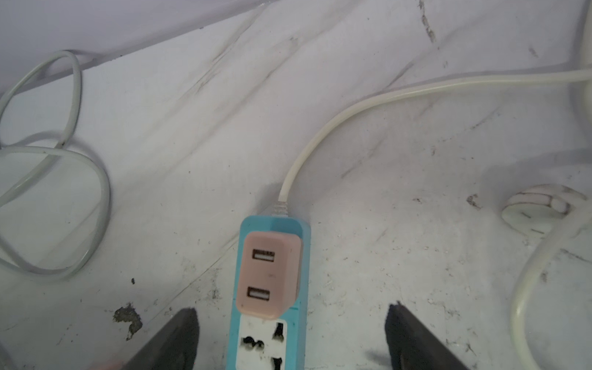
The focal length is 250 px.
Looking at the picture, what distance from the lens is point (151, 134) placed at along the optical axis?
0.846ft

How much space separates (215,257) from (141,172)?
0.120 metres

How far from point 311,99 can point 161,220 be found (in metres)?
0.179

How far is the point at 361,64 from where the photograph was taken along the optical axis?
0.223 metres

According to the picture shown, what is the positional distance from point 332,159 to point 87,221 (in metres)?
0.259

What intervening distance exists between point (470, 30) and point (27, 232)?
48.3cm

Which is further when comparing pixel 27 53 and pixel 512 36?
pixel 27 53

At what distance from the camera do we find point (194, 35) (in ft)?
0.886

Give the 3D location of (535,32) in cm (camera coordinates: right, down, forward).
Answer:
(18.8, -11.3, 19.7)

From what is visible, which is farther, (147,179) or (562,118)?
(147,179)

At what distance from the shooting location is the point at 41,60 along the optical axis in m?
0.319

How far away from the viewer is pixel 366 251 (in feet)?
0.637

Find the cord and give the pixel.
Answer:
(322, 129)

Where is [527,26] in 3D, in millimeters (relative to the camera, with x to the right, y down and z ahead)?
(184, -118, 199)

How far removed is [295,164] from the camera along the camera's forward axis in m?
0.210

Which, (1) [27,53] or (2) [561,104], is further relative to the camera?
(1) [27,53]

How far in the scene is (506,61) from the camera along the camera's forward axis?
0.648 ft

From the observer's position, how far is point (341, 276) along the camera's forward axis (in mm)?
194
